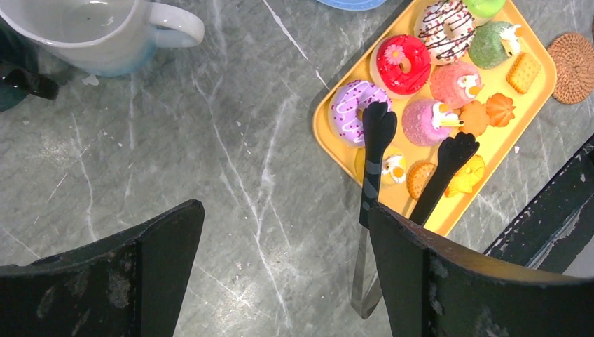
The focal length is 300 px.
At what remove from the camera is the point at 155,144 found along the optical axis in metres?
0.286

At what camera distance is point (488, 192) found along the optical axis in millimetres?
395

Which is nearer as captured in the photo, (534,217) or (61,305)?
(61,305)

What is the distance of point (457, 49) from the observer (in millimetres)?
334

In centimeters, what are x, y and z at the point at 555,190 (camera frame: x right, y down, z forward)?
(36.7, 2.9, 42.4)

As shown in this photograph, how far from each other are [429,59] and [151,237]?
12.95 inches

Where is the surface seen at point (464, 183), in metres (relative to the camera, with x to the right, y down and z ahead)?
(0.202, 0.016, 0.362)

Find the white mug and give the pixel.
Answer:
(90, 35)

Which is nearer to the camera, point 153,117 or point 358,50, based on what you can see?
point 153,117

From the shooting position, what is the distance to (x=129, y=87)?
279mm

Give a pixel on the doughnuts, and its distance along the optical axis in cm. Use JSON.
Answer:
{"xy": [342, 104], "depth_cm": 30.0}

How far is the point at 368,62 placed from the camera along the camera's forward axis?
33.8 cm

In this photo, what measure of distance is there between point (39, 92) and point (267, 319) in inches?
11.18

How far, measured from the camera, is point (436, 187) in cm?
33.9

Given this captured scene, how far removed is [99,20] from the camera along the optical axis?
26.4 centimetres

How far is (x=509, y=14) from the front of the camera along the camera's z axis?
0.383 meters

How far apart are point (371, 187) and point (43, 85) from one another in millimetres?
275

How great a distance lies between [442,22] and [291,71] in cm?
17.4

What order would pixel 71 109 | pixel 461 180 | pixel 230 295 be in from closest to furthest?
pixel 71 109 < pixel 230 295 < pixel 461 180

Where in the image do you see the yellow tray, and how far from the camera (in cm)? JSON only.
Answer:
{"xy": [323, 129], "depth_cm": 32.8}
